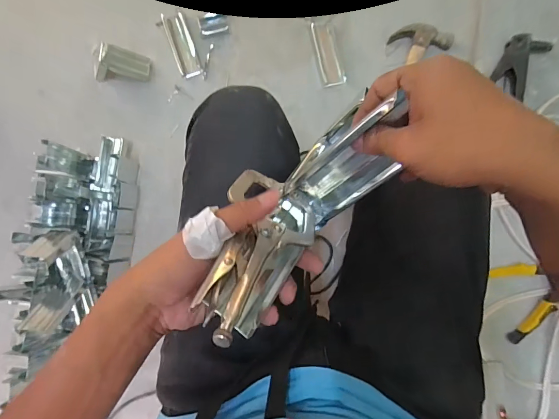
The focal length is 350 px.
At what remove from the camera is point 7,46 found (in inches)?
31.31

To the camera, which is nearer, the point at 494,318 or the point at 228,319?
the point at 228,319

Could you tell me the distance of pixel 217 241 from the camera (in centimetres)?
23.9

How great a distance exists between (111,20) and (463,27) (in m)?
0.783

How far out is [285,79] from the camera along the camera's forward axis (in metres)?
0.756

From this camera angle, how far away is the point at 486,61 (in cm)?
70.6

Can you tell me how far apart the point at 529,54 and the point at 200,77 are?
66.0 cm

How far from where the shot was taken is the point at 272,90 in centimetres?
76.2

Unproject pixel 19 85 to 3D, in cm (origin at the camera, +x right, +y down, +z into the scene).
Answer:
(-60.9, -29.1, 80.8)

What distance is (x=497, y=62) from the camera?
69.5cm

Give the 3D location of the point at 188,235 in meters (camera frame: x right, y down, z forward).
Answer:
(-0.062, 0.017, 0.234)

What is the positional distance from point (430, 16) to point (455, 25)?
60 millimetres

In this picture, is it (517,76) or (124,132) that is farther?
(124,132)

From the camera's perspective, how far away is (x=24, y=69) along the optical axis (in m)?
0.801

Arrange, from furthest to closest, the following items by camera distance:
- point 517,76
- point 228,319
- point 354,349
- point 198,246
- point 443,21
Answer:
point 443,21
point 517,76
point 354,349
point 198,246
point 228,319

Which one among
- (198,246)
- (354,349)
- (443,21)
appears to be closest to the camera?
(198,246)

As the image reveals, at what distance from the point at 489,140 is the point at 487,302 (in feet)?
2.000

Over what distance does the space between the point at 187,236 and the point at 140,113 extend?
63.0 centimetres

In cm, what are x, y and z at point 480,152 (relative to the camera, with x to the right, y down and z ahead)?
(11.3, -3.2, 19.5)

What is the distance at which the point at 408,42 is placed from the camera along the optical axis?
71.5 cm

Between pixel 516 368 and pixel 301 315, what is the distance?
53.3cm

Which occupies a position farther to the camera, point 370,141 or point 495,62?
point 495,62

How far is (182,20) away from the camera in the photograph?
2.427 ft
